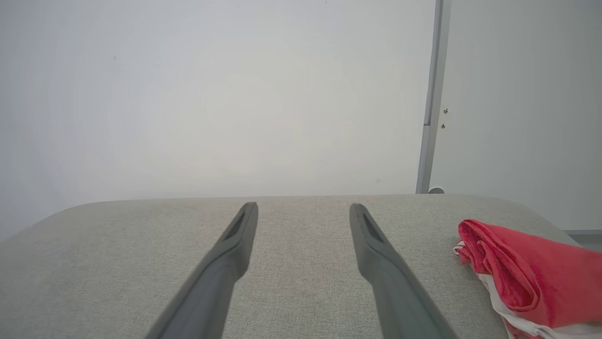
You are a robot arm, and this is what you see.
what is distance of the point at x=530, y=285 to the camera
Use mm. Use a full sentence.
From the lens, the point at x=530, y=285 is about 195 millimetres away.

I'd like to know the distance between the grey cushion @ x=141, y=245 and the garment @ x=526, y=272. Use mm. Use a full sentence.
The grey cushion @ x=141, y=245 and the garment @ x=526, y=272 sit about 478 millimetres from each other.

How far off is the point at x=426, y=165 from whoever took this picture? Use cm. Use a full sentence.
The range from the camera to the point at x=426, y=165 is 61.5 centimetres.

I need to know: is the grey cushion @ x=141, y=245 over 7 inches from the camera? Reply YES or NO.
YES

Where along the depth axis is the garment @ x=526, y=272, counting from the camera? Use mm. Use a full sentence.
Looking through the camera, the garment @ x=526, y=272 is about 201 millimetres away.

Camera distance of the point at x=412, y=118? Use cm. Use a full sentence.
In camera coordinates, the point at x=412, y=118 has a depth of 56.3 centimetres.

